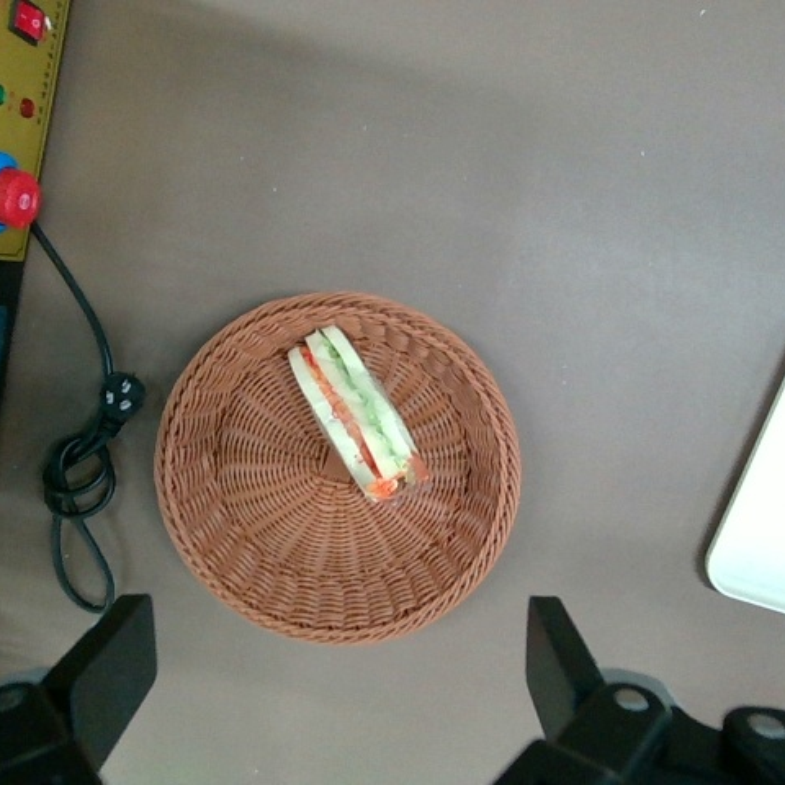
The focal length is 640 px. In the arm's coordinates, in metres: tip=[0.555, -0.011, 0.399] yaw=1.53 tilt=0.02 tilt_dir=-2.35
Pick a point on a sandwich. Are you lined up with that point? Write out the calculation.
Sandwich: pixel (355, 412)
Where the gripper would land: (379, 410)
Gap right in the image ≈ -0.018 m
Gap up in the image ≈ -0.002 m
Image right, in the arm's axes = (cos(yaw), sin(yaw)) = (cos(1.53), sin(1.53)) = (0.041, 0.999)
Image up, in the arm's axes = (-sin(yaw), cos(yaw)) = (-0.999, 0.041)
Move = gap right × image right + gap up × image up = -0.018 × (0.041, 0.999) + (-0.002) × (-0.999, 0.041) = (0.001, -0.018) m
Target = tip + move = (0.555, -0.011) + (0.001, -0.018) = (0.556, -0.029) m
Distance to move = √(0.001² + (-0.018)²) = 0.018 m
Lined up (within 0.02 m)? 0.018 < 0.02, so yes
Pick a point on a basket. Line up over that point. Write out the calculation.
Basket: pixel (228, 540)
Where the gripper would land: (379, 410)
Gap right in the image ≈ -0.138 m
Gap up in the image ≈ -0.128 m
Image right, in the arm's axes = (cos(yaw), sin(yaw)) = (cos(1.53), sin(1.53)) = (0.041, 0.999)
Image up, in the arm's axes = (-sin(yaw), cos(yaw)) = (-0.999, 0.041)
Move = gap right × image right + gap up × image up = -0.138 × (0.041, 0.999) + (-0.128) × (-0.999, 0.041) = (0.122, -0.143) m
Target = tip + move = (0.555, -0.011) + (0.122, -0.143) = (0.677, -0.154) m
Distance to move = √(0.122² + (-0.143)²) = 0.188 m
Lined up already (within 0.02 m)? 0.188 ≥ 0.02, so no
